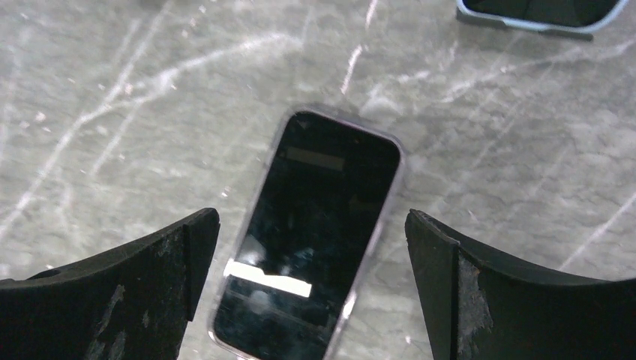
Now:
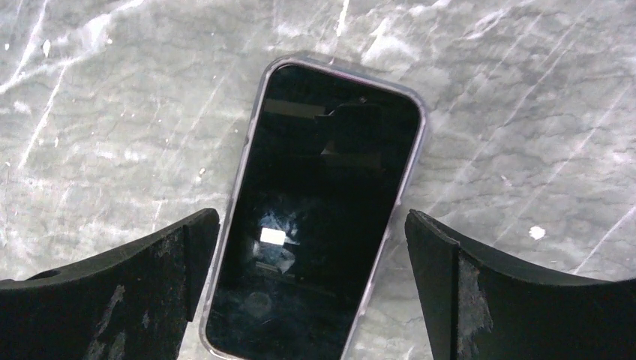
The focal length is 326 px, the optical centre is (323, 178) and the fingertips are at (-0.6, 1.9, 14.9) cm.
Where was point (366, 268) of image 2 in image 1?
[350, 277]
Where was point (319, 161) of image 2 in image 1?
[320, 185]
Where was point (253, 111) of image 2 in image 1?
[272, 144]
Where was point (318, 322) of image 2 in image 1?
[307, 322]
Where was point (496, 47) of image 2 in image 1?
[464, 109]
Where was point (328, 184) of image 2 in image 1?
[325, 204]
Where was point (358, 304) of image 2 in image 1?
[342, 308]
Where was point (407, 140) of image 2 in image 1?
[389, 174]
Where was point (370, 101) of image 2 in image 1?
[362, 143]
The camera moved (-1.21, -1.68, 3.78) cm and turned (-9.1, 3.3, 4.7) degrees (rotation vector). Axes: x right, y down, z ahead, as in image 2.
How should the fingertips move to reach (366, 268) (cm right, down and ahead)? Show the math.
In image 1: (350, 277)
Lens distortion: small
Corrected for the turn = (350, 277) rotated by (9.1, -3.3, -4.7) degrees = (336, 221)
Shift in y = 221 - 268 = -47 px
Pixels from centre = 221 - 178 = 43 px
Depth = (focal length * move down - pixels from centre * move ahead) / shift = (326 * (-1.68) - 43 * 3.78) / (-47) = (-547.68 - 162.54) / (-47) = -710.22 / (-47) = 15.1 cm
Right of the camera = (x - centre x) * depth / focal length = (366 - 323) * 15.1 / 326 = 2.0 cm
Down from the camera = (y - centre y) * depth / focal length = (268 - 178) * 15.1 / 326 = 4.2 cm
Offset = (right, down, depth) - fingertips = (2.0, 4.2, 15.1) - (-0.6, 1.9, 14.9) = (2.6, 2.3, 0.2) cm
Between the fingers? maybe
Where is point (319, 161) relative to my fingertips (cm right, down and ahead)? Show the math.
In image 1: (320, 185)
Lens distortion: small
Corrected for the turn = (320, 185) rotated by (9.1, -3.3, -4.7) degrees = (300, 134)
Shift in y = 134 - 161 = -27 px
Pixels from centre = 134 - 178 = -44 px
Depth = (focal length * move down - pixels from centre * move ahead) / shift = (326 * (-1.68) - (-44) * 3.78) / (-27) = (-547.68 - (-166.32)) / (-27) = -381.36 / (-27) = 14.1 cm
Right of the camera = (x - centre x) * depth / focal length = (319 - 323) * 14.1 / 326 = -0.2 cm
Down from the camera = (y - centre y) * depth / focal length = (161 - 178) * 14.1 / 326 = -0.7 cm
Offset = (right, down, depth) - fingertips = (-0.2, -0.7, 14.1) - (-0.6, 1.9, 14.9) = (0.4, -2.6, -0.8) cm
Between the fingers? no
